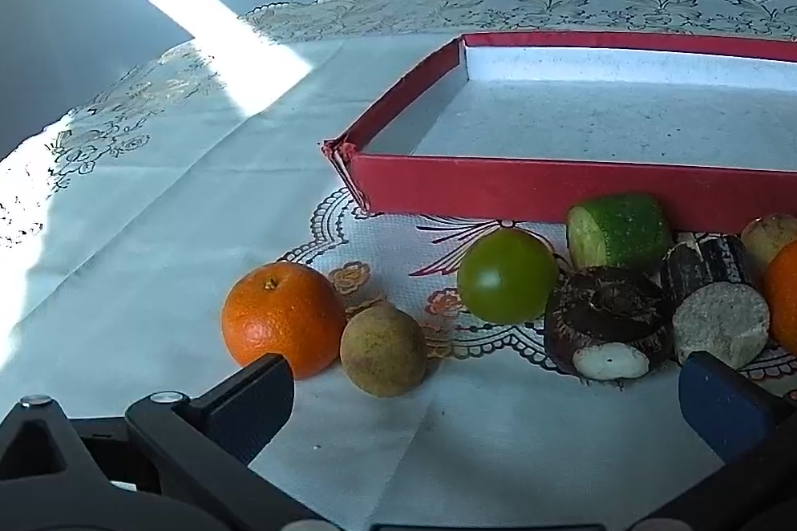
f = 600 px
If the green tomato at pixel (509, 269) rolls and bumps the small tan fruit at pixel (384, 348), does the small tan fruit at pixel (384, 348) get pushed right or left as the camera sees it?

left

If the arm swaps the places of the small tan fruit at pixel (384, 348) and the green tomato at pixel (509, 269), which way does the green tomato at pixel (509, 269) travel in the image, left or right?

left

